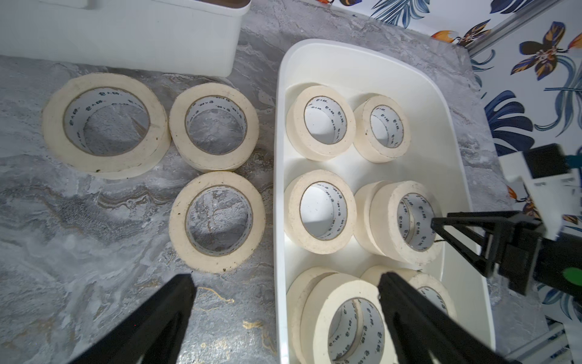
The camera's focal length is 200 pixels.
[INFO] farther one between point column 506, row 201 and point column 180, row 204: point column 506, row 201
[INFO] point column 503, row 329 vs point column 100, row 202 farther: point column 503, row 329
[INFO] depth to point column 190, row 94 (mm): 270
